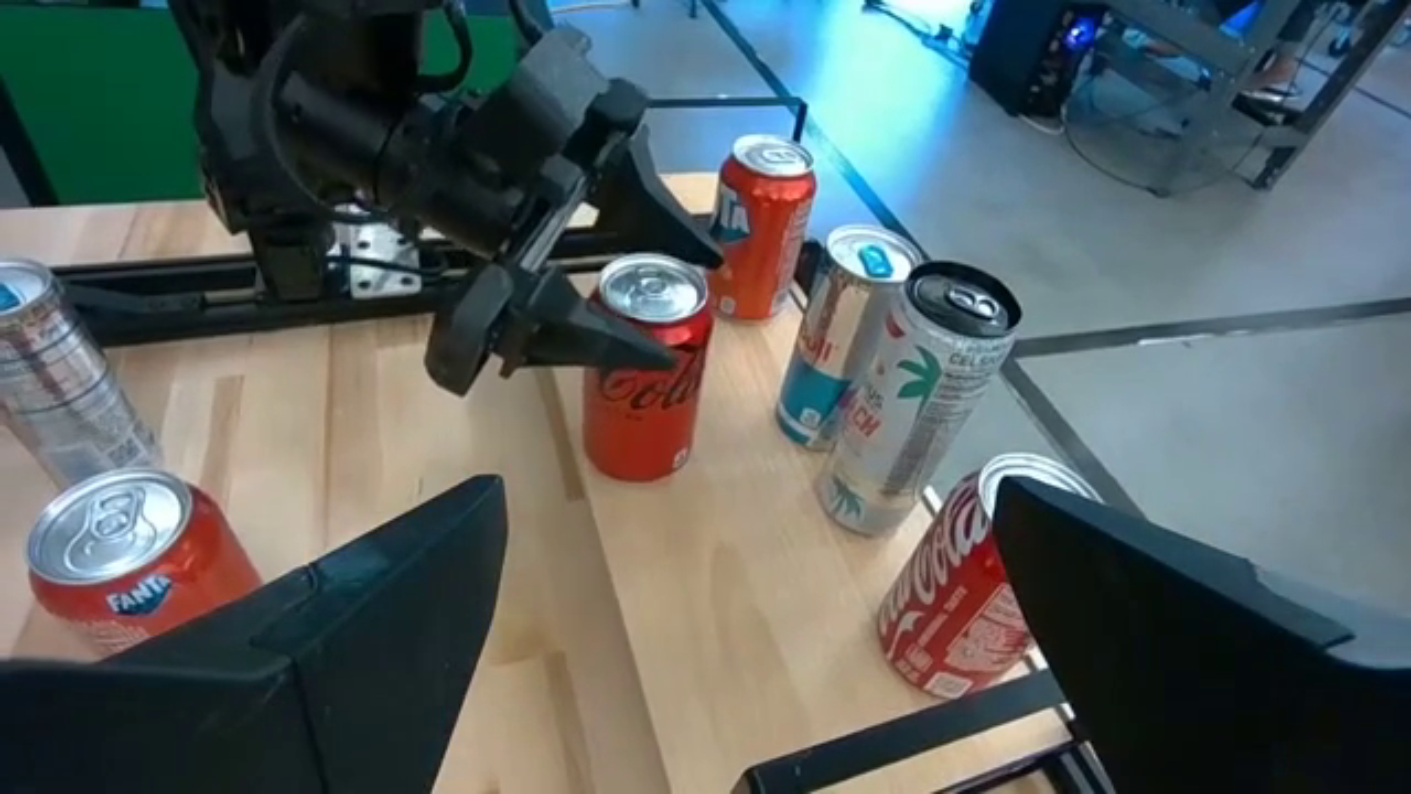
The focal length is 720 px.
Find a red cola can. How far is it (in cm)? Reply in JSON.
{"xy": [766, 173], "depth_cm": 45.4}
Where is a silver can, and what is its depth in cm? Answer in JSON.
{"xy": [953, 318], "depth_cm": 31.4}
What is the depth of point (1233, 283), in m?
2.339
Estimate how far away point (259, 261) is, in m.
0.506
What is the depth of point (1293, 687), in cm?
6.0
